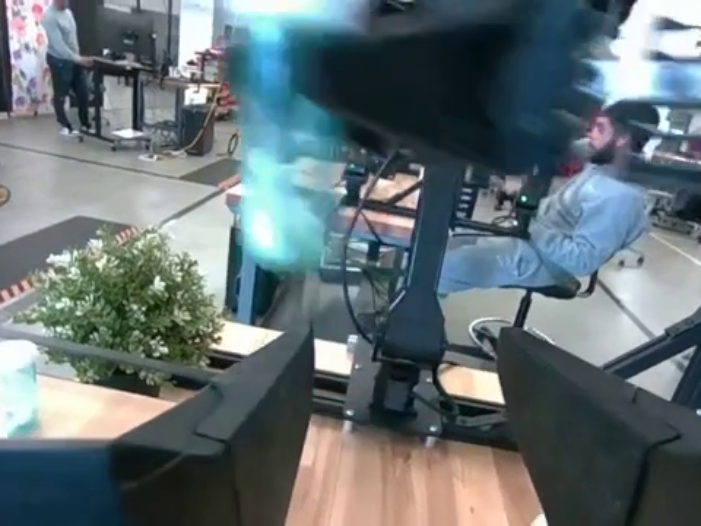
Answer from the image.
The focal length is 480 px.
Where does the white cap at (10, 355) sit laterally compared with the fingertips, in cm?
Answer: 24.6 cm left
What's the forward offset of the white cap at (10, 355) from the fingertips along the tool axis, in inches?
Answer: roughly 6.6 in
